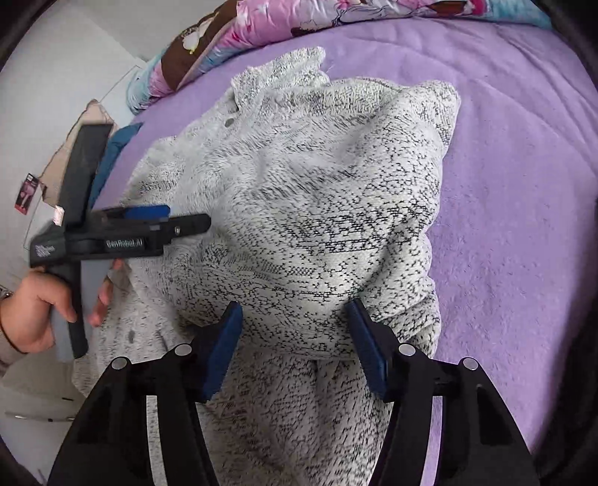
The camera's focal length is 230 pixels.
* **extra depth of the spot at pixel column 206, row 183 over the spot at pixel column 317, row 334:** 4 inches
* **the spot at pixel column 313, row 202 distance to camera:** 5 inches
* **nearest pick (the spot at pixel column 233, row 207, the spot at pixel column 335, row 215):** The spot at pixel column 335, row 215
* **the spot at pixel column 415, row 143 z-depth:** 4 inches
